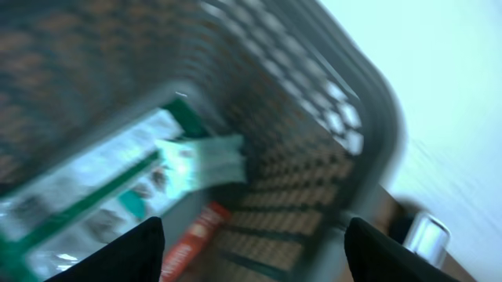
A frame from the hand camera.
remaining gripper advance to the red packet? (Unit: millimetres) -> 199 millimeters.
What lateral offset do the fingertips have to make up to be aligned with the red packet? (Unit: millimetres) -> Left by 82 millimeters.
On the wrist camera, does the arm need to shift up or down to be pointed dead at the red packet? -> Down.
